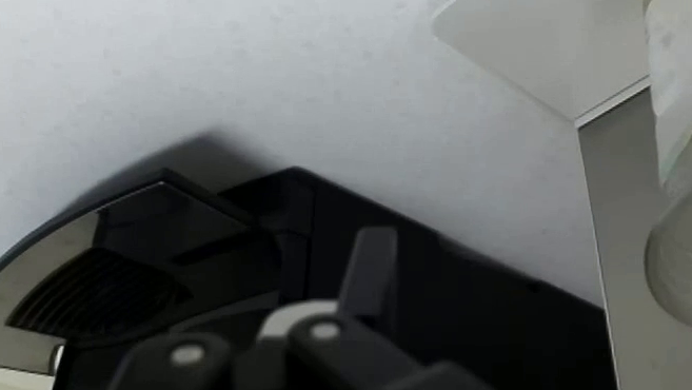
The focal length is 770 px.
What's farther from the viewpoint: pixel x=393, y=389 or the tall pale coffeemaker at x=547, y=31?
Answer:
The tall pale coffeemaker at x=547, y=31
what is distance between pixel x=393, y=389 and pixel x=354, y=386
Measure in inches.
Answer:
0.3 in
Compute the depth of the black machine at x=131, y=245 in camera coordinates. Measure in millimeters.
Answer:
426 mm
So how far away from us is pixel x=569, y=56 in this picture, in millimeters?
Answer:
316 mm
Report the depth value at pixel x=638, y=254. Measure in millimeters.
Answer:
296 mm
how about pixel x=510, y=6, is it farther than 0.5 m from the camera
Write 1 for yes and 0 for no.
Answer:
0
